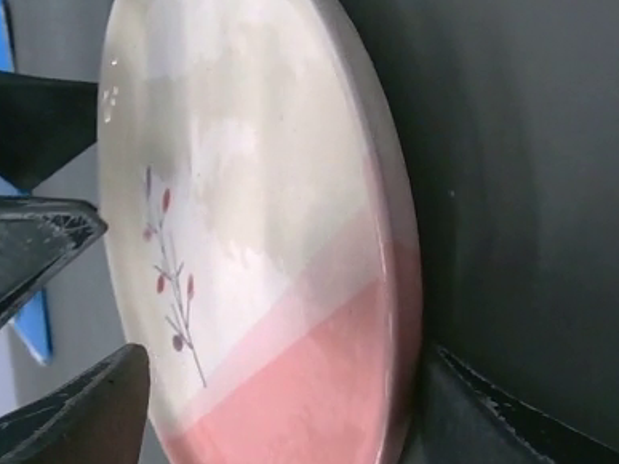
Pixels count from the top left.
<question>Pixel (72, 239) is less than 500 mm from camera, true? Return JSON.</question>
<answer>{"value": true}</answer>
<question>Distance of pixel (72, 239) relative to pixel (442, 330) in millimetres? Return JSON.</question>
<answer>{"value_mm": 134}</answer>
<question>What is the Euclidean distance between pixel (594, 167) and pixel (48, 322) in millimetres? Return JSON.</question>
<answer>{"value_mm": 473}</answer>
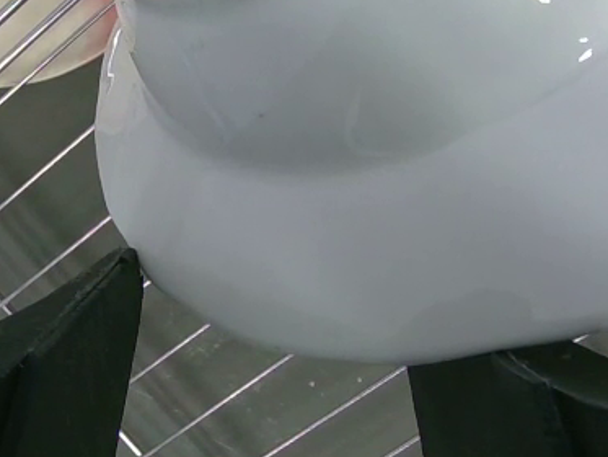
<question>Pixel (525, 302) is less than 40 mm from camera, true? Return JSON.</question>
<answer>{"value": false}</answer>
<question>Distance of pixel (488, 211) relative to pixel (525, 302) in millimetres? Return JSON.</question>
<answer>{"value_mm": 14}</answer>
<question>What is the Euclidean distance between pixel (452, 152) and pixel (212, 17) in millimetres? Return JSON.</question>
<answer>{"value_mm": 41}</answer>
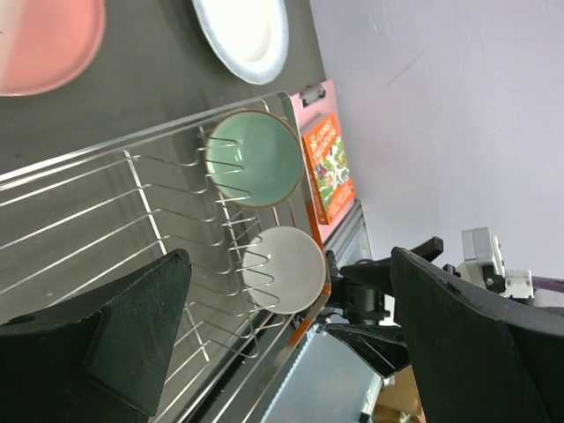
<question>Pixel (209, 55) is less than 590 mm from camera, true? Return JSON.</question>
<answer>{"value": true}</answer>
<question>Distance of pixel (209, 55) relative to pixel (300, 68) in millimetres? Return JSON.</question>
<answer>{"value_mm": 250}</answer>
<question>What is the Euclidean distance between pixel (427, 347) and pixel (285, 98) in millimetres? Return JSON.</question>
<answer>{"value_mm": 367}</answer>
